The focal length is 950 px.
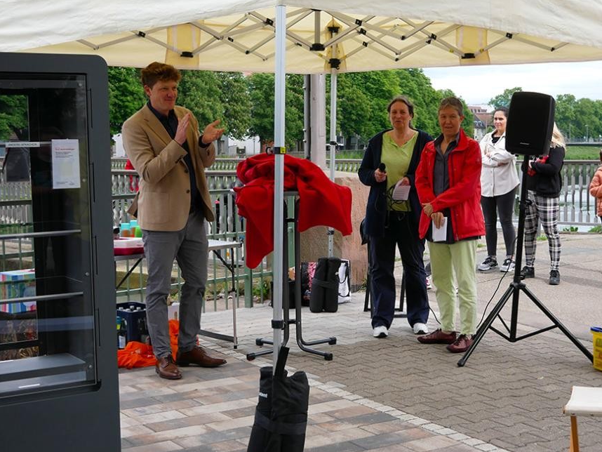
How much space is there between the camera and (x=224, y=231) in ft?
32.2

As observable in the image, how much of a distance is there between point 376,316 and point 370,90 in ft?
178

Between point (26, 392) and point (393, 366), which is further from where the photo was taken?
point (393, 366)

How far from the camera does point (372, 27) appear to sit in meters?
8.73

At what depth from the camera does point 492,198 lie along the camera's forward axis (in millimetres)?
12188

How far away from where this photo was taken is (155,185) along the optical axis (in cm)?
676

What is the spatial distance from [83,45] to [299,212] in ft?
8.16

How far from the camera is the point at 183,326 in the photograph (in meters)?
7.35

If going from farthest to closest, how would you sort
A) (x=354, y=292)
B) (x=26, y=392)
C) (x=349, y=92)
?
(x=349, y=92) → (x=354, y=292) → (x=26, y=392)

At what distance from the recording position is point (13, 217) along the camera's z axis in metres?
4.60

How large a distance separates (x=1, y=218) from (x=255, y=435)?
5.55 feet

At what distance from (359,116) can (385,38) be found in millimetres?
49536

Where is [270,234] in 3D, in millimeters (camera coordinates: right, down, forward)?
(-235, 62, 7405)

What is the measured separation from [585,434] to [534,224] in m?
5.81

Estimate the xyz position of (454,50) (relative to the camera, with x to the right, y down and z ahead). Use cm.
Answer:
(146, -167, 896)

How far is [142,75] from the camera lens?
22.3ft

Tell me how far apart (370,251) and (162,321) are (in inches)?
88.5

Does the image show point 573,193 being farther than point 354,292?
Yes

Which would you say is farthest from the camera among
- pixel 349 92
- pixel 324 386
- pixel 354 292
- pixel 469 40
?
pixel 349 92

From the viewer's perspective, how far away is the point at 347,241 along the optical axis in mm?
10897

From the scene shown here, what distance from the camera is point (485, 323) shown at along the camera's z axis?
7549 mm

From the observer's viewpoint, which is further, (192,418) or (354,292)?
(354,292)

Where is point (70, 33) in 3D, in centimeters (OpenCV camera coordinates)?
(-150, -126, 630)
